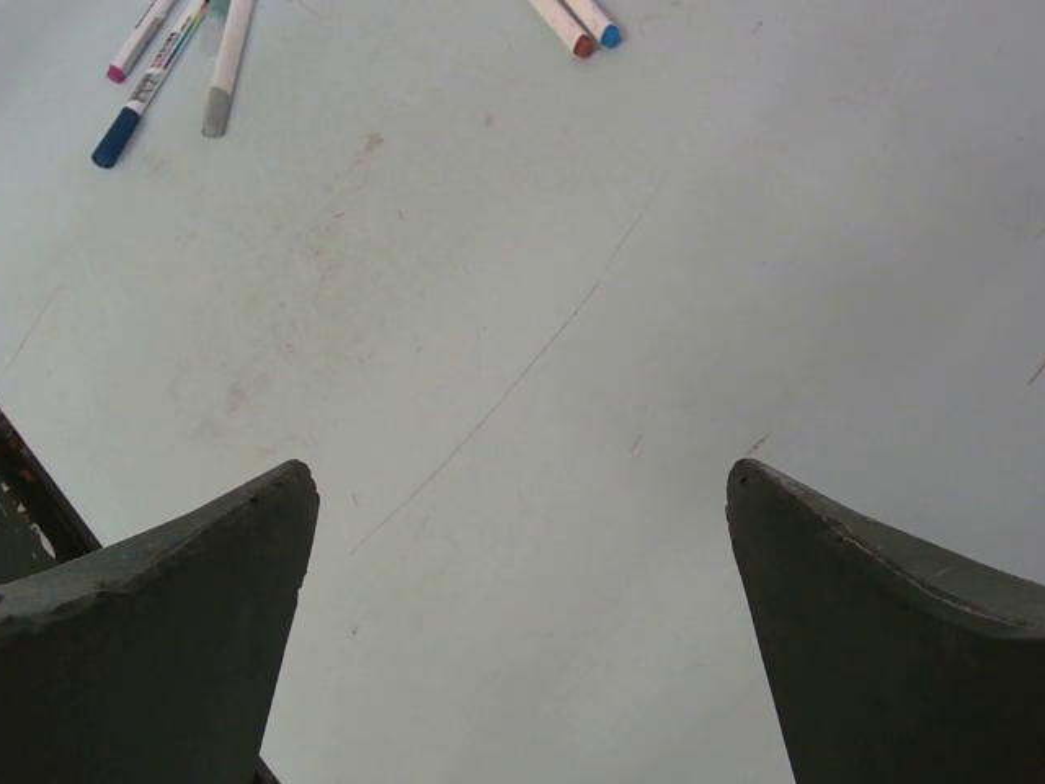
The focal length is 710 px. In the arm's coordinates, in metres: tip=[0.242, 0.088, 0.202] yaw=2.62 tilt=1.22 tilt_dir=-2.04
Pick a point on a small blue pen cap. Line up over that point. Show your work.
Small blue pen cap: at (126, 121)
Where the gripper would land: (585, 564)
Offset right in the picture ≈ -0.282 m
Offset up in the picture ≈ 0.281 m
Picture right, in the arm's axes = (cos(yaw), sin(yaw)) = (cos(2.62), sin(2.62)) = (-0.867, 0.498)
Picture up, in the arm's axes = (-sin(yaw), cos(yaw)) = (-0.498, -0.867)
Move = offset right × picture right + offset up × picture up = -0.282 × (-0.867, 0.498) + 0.281 × (-0.498, -0.867) = (0.105, -0.384) m
Target = tip + move = (0.242, 0.088) + (0.105, -0.384) = (0.347, -0.296) m
Distance to move = √(0.105² + (-0.384)²) = 0.398 m
Lined up to begin with (within 0.02 m)? 0.398 ≥ 0.02, so no
